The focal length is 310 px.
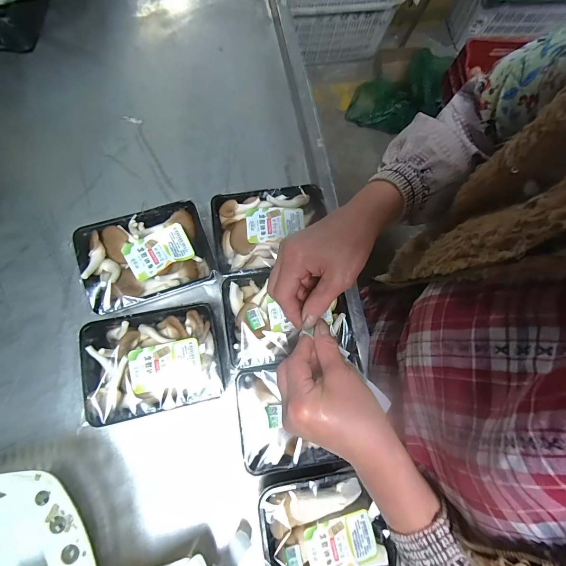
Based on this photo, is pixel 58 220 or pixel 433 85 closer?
pixel 58 220

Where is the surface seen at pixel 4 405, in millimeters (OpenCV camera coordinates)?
(-361, 159, 406)

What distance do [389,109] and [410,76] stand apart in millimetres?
300

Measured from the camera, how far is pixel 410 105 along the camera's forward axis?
5.039 ft

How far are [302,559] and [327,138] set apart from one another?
148.8 cm

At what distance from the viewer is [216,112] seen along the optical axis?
1.730 feet

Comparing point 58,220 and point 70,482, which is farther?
point 58,220

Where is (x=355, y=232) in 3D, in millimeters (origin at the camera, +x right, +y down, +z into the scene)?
(64, -44, 273)

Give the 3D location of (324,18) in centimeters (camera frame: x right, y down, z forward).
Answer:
(16.9, -109.1, 128.9)

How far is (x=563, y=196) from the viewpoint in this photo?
0.549ft

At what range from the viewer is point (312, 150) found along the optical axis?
19.68 inches

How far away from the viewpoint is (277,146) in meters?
0.527

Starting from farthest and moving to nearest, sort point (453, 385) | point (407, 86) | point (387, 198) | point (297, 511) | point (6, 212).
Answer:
point (407, 86) > point (6, 212) > point (297, 511) > point (387, 198) > point (453, 385)

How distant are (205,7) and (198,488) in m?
0.810

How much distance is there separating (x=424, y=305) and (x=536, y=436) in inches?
4.81

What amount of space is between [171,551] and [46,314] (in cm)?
35.1

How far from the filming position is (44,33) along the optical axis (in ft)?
1.777

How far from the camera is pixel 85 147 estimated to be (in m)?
0.499

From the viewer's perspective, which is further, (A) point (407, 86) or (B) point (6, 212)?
(A) point (407, 86)

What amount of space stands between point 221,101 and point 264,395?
47.9 centimetres

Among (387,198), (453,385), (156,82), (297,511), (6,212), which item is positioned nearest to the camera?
(453,385)

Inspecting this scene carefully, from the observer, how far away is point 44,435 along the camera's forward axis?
399 mm

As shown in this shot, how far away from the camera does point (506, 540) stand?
17.5cm
